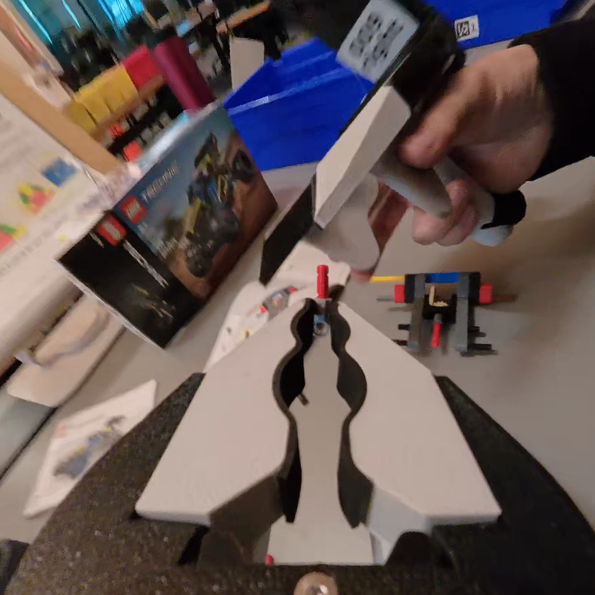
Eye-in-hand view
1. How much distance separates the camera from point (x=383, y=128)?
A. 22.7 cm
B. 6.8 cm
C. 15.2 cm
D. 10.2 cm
C
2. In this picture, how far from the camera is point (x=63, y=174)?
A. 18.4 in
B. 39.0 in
A
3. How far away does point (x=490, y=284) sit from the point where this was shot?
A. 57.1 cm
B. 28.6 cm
B
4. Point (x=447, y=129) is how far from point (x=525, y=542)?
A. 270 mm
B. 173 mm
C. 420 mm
B
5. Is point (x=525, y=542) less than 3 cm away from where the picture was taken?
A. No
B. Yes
A
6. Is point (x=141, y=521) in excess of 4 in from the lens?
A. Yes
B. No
B
